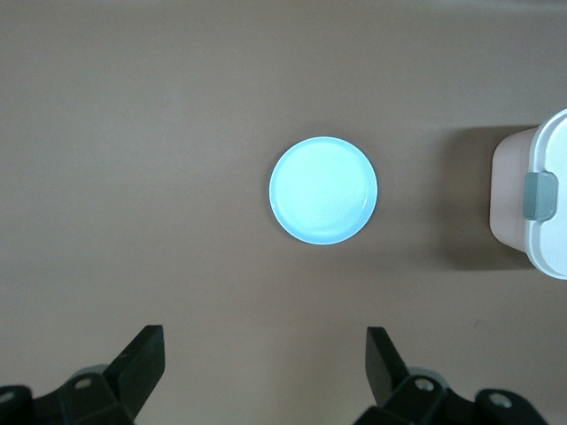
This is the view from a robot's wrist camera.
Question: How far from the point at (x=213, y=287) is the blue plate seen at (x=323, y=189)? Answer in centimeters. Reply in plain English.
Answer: A string stretched from the blue plate seen at (x=323, y=189) to the point at (x=213, y=287) would measure 26.8 centimeters.

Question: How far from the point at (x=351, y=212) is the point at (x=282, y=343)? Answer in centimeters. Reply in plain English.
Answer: A string stretched from the point at (x=282, y=343) to the point at (x=351, y=212) would measure 27.7 centimeters.

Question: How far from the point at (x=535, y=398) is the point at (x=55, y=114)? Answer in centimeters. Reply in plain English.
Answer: A string stretched from the point at (x=55, y=114) to the point at (x=535, y=398) would measure 103.2 centimeters.

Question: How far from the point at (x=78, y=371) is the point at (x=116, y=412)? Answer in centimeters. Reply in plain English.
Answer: A string stretched from the point at (x=116, y=412) to the point at (x=78, y=371) would measure 70.7 centimeters.

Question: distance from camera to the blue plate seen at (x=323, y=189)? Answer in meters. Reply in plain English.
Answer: The range from the camera to the blue plate seen at (x=323, y=189) is 0.605 meters.

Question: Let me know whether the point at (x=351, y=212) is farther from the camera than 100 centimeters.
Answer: no

